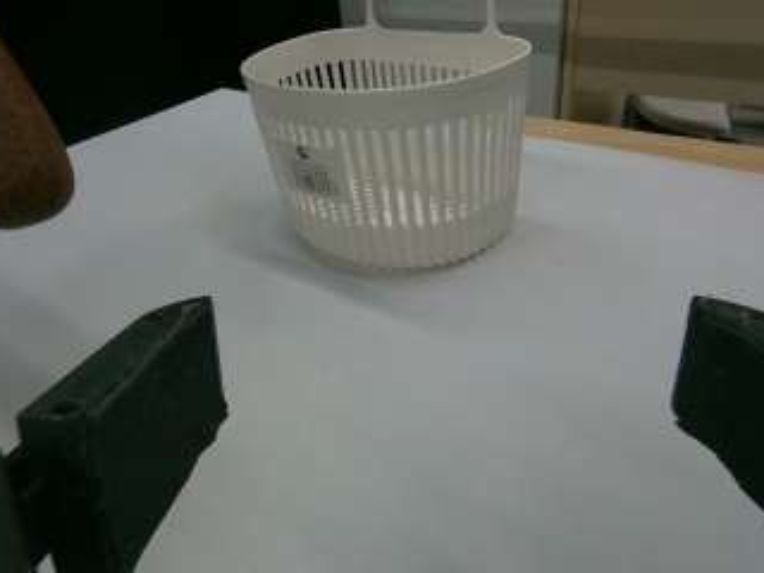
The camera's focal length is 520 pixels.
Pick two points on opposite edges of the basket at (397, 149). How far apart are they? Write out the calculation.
True size ≈ 13.8 cm
Edge pixels: (261, 134), (524, 134)
Size in the image = 524 − 261 = 263 px
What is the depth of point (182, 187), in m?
0.412
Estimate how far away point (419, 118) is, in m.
0.231
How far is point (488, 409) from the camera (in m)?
0.207
